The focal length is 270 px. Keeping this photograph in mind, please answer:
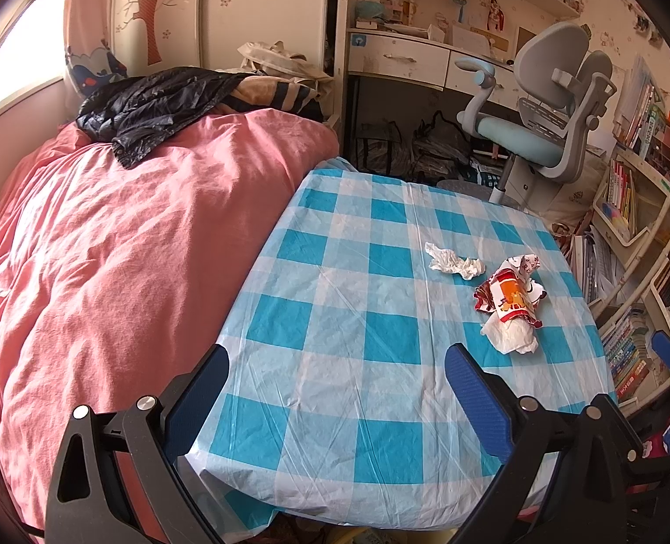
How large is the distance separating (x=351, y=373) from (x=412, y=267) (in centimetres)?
15.2

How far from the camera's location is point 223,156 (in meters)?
0.39

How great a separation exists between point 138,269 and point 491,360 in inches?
14.28

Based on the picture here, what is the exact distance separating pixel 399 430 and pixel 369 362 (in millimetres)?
67

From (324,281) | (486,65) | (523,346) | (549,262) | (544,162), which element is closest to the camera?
(523,346)

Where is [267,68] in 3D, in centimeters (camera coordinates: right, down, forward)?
(-23.5, -70.2, 71.7)

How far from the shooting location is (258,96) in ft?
1.77

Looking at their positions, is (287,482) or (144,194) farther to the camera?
(144,194)

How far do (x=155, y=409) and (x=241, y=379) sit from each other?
0.485ft

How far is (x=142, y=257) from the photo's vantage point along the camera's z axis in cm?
22.4

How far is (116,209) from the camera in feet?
0.91

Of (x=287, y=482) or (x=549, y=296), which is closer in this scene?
(x=287, y=482)

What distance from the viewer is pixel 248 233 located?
320mm

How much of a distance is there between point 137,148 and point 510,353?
2.194 feet

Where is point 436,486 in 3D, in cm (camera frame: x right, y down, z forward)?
(7.5, 16.0, 14.3)

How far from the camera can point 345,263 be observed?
30.9 centimetres

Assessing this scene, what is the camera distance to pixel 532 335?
0.716 feet

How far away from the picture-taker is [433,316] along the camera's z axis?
262 millimetres

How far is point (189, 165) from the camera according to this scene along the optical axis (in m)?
0.35

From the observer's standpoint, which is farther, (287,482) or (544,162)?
(544,162)

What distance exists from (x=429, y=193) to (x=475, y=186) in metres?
0.79

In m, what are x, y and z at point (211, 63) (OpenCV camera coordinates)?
(-0.529, -0.892, 0.805)

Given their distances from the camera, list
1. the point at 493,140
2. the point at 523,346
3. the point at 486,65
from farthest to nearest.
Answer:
the point at 493,140 > the point at 486,65 > the point at 523,346
